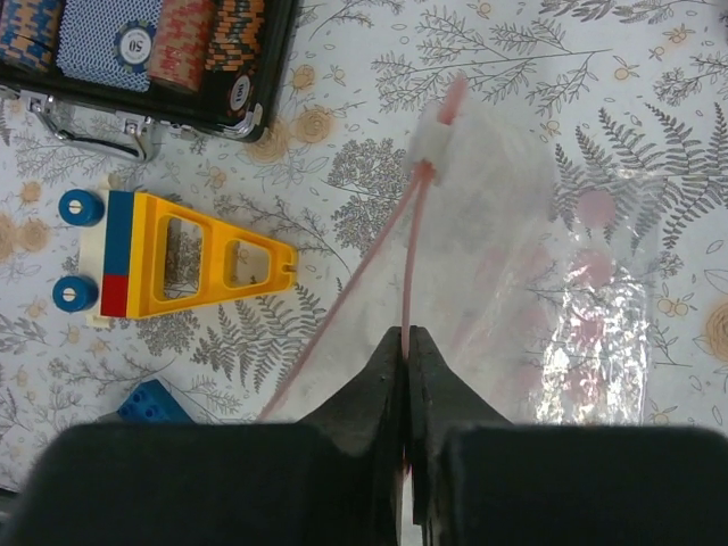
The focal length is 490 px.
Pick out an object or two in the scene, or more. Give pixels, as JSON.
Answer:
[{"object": "pink zipper", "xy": [414, 239]}, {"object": "white slider", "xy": [430, 142]}]

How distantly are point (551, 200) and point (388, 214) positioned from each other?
0.118m

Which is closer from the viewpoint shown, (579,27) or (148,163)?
(579,27)

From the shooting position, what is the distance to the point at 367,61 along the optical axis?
0.375 metres

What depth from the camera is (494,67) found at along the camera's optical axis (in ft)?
1.135

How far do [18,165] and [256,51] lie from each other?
26.4cm

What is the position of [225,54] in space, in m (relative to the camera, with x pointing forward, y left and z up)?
(0.362, 0.098, 0.156)

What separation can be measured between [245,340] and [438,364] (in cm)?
31.6

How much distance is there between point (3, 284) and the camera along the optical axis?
1.569 feet

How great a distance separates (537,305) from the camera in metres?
0.335

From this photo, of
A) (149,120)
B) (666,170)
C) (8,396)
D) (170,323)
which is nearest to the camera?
(666,170)

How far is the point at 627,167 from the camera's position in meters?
0.318

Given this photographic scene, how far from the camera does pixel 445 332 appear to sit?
0.354 metres

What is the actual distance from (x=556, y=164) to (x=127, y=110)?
322 mm

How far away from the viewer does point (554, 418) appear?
33.1 centimetres

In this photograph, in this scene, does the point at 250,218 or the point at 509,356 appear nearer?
the point at 509,356

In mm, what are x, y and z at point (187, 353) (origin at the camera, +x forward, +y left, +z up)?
(419, 144, -66)

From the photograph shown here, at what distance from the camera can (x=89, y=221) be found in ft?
1.246
